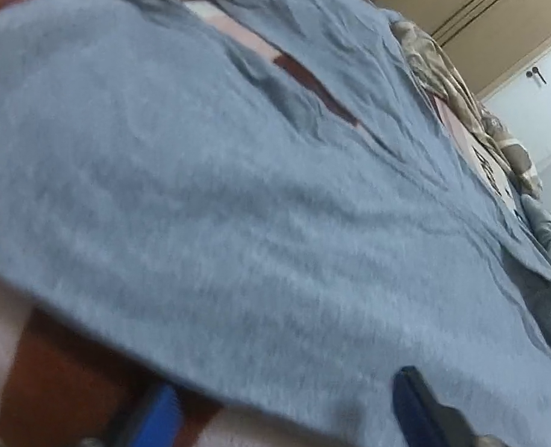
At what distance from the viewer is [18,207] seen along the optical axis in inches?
3.63

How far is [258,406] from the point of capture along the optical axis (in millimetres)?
103

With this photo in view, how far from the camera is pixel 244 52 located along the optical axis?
0.189 meters

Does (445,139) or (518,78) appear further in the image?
(518,78)

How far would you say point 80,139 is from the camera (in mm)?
113

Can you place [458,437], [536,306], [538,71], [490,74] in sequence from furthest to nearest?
[538,71] → [490,74] → [536,306] → [458,437]

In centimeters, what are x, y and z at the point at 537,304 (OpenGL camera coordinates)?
(23.8, -6.5, -26.8)

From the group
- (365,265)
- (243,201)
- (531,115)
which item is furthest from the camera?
(531,115)

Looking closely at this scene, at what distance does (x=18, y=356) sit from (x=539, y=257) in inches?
21.55

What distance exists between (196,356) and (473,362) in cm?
14.4

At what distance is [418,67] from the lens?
574 millimetres

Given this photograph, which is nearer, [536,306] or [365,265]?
[365,265]

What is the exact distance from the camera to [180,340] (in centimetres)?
10.1

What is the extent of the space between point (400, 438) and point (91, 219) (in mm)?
137

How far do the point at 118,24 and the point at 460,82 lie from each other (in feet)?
2.330

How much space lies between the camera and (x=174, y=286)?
10.8cm

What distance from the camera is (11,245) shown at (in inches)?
3.41

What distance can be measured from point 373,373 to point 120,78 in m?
0.158

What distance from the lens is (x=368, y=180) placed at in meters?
0.196

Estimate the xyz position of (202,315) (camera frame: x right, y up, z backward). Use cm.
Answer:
(-2.2, -2.7, -10.7)

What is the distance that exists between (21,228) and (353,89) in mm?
239

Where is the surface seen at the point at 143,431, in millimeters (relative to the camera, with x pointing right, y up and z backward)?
(-33, -49, -74)

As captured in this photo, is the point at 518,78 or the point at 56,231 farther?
the point at 518,78
